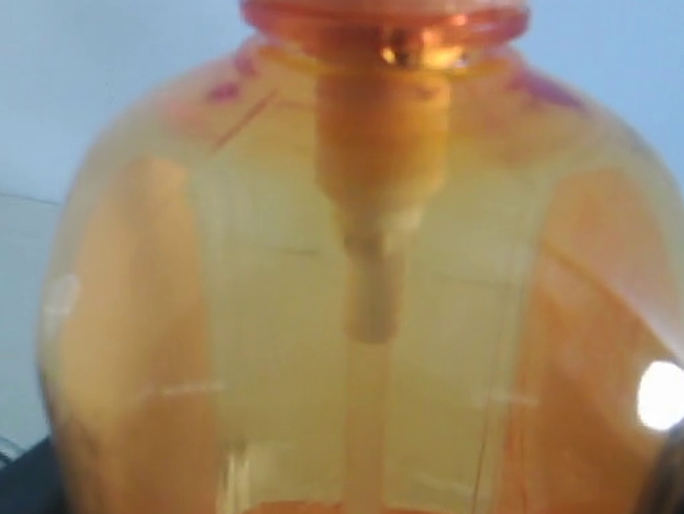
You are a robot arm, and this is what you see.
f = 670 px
The surface at (612, 118) or the surface at (37, 395), farther from camera?
surface at (612, 118)
What's the z-distance of the surface at (516, 60) from the camera? Give it in centimetres. Digits only.
48.6
How much distance separates the camera from the surface at (69, 61)? Give it in centimetres. Digits only.
55.4
How far into the scene is the surface at (681, 149), counting from the camera? Give it in centimetres. Digits only.
48.1
is the camera less than 20 cm away from the surface at (611, 60)
nope
Any idea how far the surface at (69, 61) is from the surface at (516, 60)? Give it in centimetres. Digits only.
36.0
